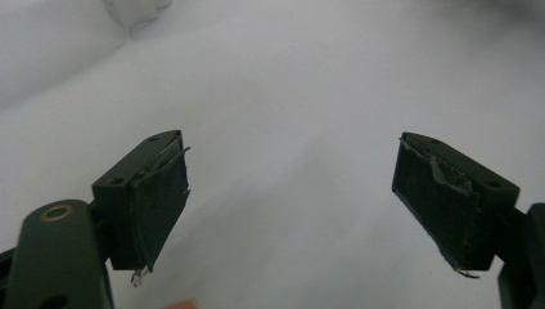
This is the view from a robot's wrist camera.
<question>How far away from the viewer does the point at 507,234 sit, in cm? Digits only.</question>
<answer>6.9</answer>
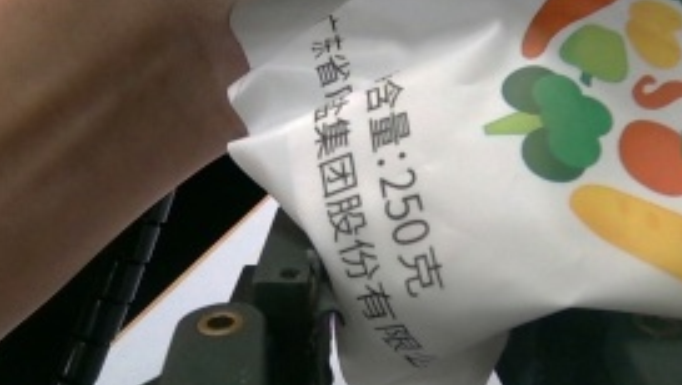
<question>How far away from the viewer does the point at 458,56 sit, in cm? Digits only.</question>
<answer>8.3</answer>
